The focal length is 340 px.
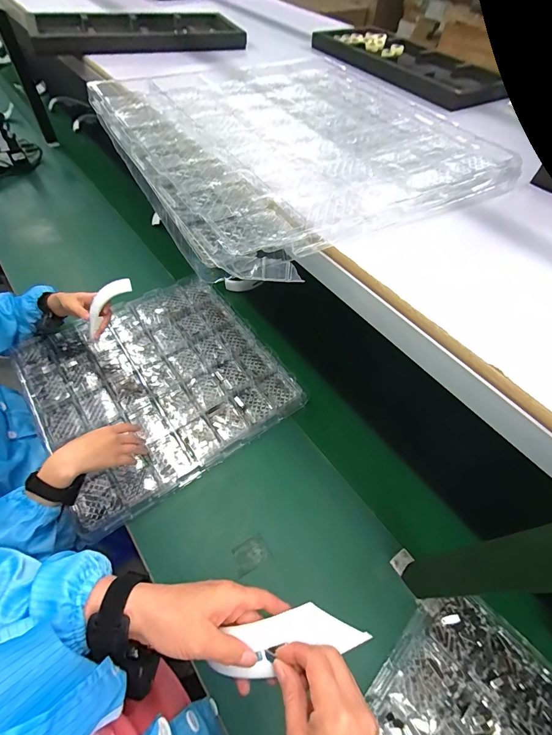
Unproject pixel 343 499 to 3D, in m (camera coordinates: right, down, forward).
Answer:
(0.133, 0.261, 0.675)

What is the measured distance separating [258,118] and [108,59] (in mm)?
476

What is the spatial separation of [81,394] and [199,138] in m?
0.580

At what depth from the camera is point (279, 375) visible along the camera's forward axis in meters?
0.824

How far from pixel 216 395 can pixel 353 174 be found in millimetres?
514

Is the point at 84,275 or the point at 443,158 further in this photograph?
the point at 84,275

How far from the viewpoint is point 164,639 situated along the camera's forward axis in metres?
0.286

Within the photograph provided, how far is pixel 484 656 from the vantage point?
0.534 metres

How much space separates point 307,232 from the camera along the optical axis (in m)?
0.382

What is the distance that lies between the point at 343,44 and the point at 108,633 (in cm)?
129.2

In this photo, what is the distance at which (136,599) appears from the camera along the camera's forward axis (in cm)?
30.3

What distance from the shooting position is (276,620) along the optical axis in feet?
1.084

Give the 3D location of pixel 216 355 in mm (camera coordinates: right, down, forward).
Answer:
(-148, -30, 844)

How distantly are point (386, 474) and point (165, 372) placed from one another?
64.3 cm

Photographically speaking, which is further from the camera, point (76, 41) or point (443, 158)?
point (76, 41)

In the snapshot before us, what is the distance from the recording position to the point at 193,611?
301 mm

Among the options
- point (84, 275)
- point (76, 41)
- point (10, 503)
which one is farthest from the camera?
point (84, 275)

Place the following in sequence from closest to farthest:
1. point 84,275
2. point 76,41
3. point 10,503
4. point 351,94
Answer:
1. point 10,503
2. point 351,94
3. point 76,41
4. point 84,275

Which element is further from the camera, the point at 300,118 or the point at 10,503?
the point at 300,118

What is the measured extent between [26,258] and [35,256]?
37mm

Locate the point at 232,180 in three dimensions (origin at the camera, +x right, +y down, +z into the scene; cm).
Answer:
(-5.5, -23.9, 43.6)

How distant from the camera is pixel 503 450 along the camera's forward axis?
81.2cm

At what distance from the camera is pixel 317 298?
42.70 inches
